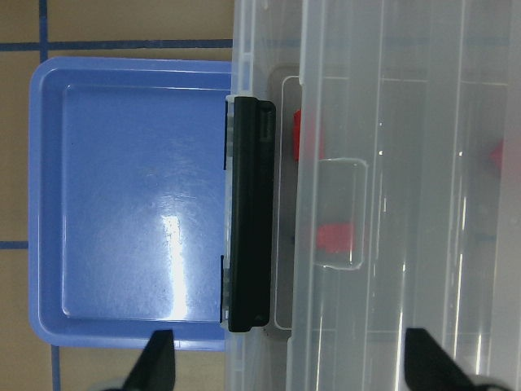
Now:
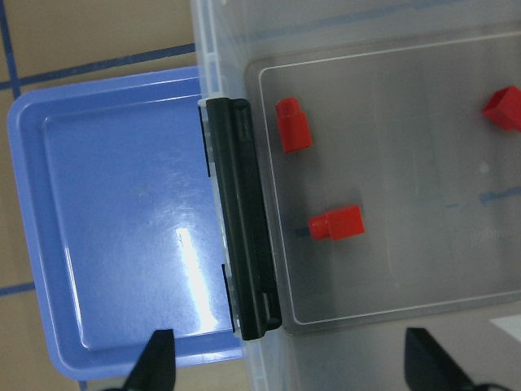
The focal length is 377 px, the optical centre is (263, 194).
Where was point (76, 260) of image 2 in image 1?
[72, 227]
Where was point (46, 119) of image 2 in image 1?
[69, 86]
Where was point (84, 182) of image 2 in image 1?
[94, 154]
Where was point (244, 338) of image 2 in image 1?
[230, 329]
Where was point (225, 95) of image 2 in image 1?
[254, 95]
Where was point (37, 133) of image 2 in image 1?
[57, 98]
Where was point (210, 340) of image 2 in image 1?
[188, 328]
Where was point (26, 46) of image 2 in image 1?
[62, 11]
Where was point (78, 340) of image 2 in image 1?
[59, 305]
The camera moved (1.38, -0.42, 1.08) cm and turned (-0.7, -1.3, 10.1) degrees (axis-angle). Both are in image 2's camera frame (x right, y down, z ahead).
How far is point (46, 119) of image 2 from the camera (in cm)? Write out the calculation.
In image 1: (69, 86)
Lens distortion: small
Corrected for the turn = (69, 86) rotated by (0.7, 1.3, -10.1) degrees = (63, 117)
Shift in x = 63 - 46 = 17 px
Pixels from centre = 63 - 263 = -200 px
Depth = (focal length * move right - pixels from centre * move ahead) / shift = (377 * 1.38 - (-200) * 1.08) / 17 = (520.26 - (-216)) / 17 = 736.26 / 17 = 43.3 cm
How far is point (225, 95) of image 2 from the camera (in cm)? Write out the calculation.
In image 1: (254, 95)
Lens distortion: small
Corrected for the turn = (254, 95) rotated by (0.7, 1.3, -10.1) degrees = (245, 93)
Shift in x = 245 - 225 = 20 px
Pixels from centre = 245 - 263 = -18 px
Depth = (focal length * move right - pixels from centre * move ahead) / shift = (377 * 1.38 - (-18) * 1.08) / 20 = (520.26 - (-19.44)) / 20 = 539.7 / 20 = 27.0 cm
